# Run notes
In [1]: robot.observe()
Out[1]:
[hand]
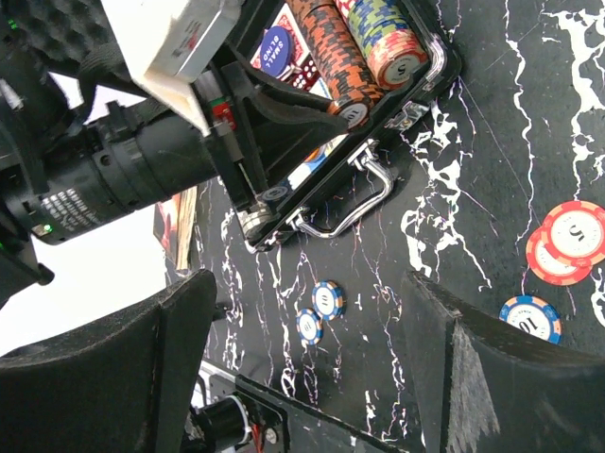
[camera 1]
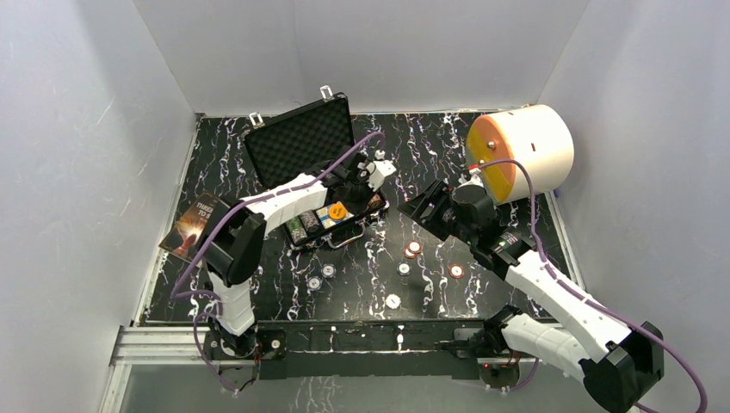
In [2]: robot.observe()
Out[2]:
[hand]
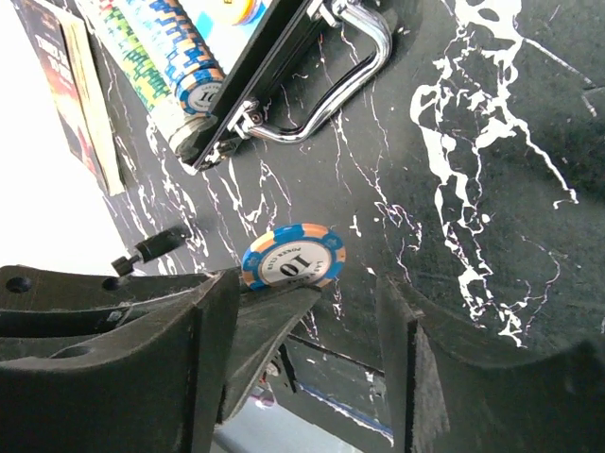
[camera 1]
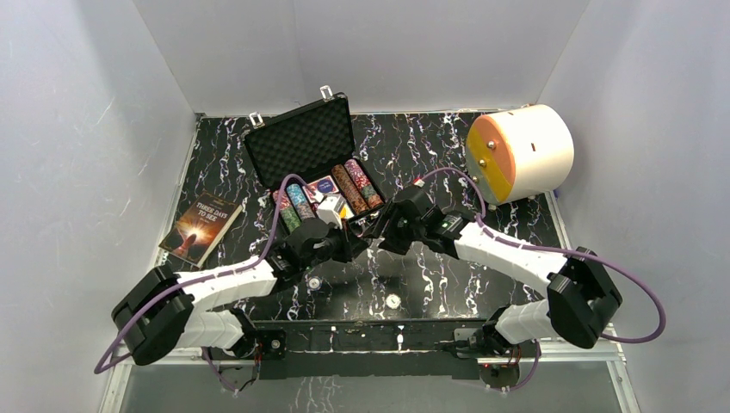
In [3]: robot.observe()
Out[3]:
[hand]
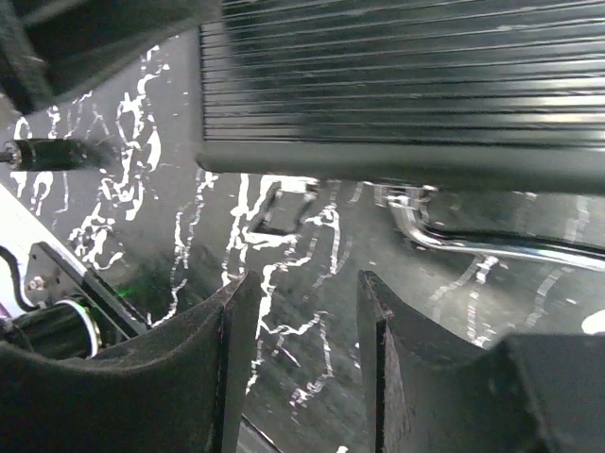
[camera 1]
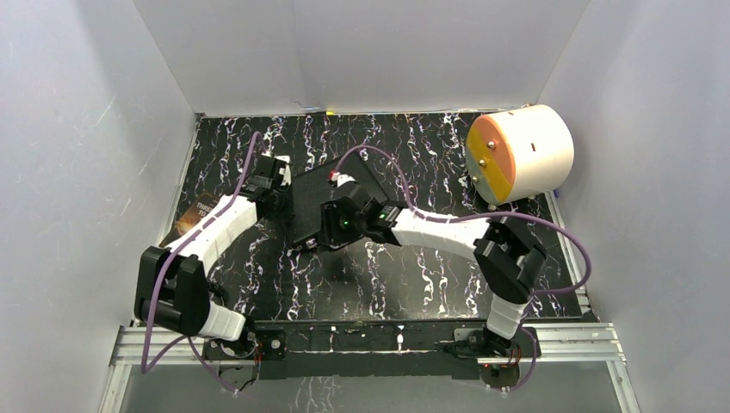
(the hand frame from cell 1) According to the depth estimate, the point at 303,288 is 453 mm from the camera.
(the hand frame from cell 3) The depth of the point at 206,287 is 303 mm.
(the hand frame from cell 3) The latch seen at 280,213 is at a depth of 257 mm.
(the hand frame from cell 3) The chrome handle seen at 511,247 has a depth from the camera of 184 mm.
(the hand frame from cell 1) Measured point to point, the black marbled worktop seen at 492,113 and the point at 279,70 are 210 mm apart.
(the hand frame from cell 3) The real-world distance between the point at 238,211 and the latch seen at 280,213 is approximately 33 mm.
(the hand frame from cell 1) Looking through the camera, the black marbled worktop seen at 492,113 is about 273 mm away.
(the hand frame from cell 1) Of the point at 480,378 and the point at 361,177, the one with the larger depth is the point at 361,177.
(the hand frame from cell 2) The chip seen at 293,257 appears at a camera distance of 153 mm.
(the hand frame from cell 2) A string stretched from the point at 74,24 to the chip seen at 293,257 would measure 418 mm.
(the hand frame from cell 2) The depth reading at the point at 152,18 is 264 mm.
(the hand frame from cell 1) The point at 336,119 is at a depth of 286 mm.
